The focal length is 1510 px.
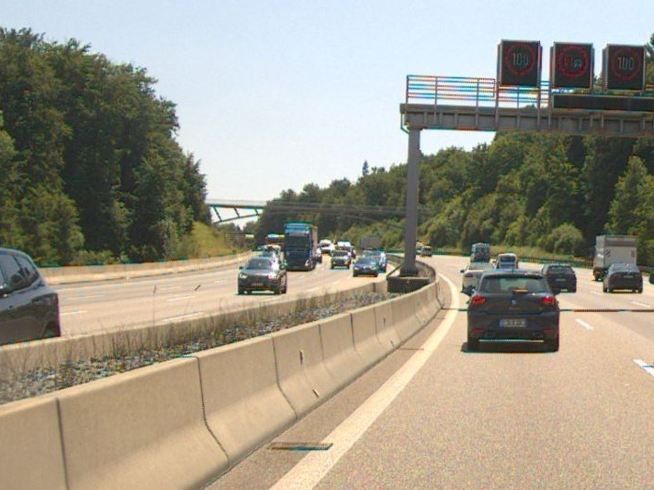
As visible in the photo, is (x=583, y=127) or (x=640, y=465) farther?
(x=583, y=127)

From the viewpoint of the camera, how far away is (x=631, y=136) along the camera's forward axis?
53.9 meters

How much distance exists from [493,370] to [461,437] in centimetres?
869

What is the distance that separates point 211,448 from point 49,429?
133 inches

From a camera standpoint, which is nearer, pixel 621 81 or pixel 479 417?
pixel 479 417

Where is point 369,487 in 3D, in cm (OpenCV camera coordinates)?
(29, 160, 1051)

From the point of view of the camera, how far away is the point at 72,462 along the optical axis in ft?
26.6

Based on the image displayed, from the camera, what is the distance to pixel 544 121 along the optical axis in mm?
54203

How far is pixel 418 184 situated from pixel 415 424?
132 feet

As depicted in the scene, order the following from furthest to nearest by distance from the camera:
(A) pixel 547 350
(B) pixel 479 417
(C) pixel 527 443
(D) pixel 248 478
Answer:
(A) pixel 547 350 → (B) pixel 479 417 → (C) pixel 527 443 → (D) pixel 248 478

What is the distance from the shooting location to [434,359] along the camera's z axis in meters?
25.3

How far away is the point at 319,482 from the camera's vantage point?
1081 centimetres

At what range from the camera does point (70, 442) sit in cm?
815

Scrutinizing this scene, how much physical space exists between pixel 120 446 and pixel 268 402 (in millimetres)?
4972

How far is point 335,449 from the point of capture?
12.8 metres

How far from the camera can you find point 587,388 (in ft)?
61.2

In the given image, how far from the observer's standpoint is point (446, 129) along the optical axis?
5459 centimetres

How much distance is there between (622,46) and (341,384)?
123 feet

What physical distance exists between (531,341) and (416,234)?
2832cm

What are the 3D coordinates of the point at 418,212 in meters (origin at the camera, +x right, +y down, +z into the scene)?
(3.26, -1.13, 54.55)

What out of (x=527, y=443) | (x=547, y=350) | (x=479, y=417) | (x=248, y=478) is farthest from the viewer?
(x=547, y=350)

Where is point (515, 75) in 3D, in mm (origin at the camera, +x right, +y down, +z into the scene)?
(6699, -5831, 53764)

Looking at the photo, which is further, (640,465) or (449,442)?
(449,442)
